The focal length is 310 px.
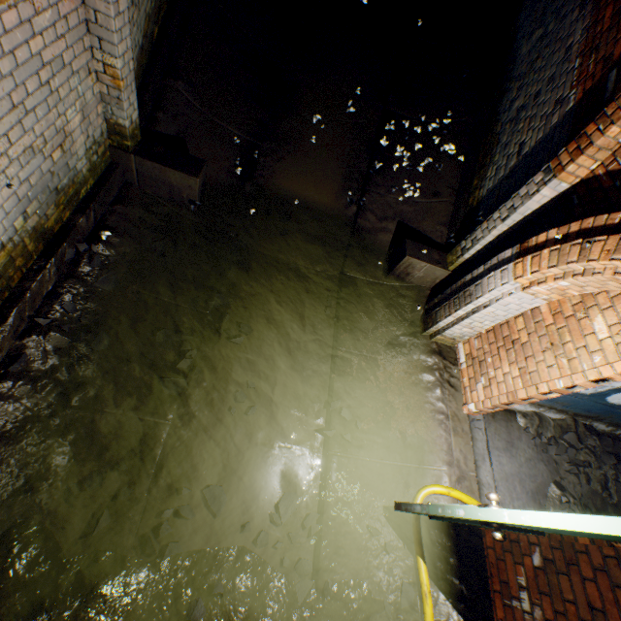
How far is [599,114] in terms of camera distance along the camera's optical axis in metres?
2.80

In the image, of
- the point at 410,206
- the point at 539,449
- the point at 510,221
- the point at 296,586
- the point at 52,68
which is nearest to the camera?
the point at 52,68

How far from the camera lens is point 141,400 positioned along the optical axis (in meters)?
2.99

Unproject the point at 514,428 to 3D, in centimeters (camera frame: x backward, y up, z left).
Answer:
(-401, -152, -264)

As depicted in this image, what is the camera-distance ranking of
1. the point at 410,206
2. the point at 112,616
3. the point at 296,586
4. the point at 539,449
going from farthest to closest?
the point at 410,206, the point at 539,449, the point at 296,586, the point at 112,616

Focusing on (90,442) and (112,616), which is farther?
(90,442)

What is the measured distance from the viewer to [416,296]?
15.2 ft

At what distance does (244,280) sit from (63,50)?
2.59 meters

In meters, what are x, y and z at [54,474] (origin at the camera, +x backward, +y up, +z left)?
(-2.49, -1.32, 2.05)

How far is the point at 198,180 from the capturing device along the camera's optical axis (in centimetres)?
355

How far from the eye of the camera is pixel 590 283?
2.64 meters

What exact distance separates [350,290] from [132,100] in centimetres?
332

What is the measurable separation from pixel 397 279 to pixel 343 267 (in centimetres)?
84

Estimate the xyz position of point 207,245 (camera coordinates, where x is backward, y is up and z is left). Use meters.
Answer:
(-4.07, 0.85, 1.35)

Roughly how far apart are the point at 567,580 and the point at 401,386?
2.08 meters

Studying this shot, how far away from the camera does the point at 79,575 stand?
2234 millimetres

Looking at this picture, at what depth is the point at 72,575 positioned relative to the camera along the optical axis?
2232mm

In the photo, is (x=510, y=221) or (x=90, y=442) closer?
(x=90, y=442)

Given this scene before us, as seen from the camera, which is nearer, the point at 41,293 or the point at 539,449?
the point at 41,293

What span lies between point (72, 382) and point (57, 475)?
2.42 feet

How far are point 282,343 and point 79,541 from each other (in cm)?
251

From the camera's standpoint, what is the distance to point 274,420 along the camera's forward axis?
3.46 m

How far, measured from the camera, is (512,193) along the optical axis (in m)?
3.88
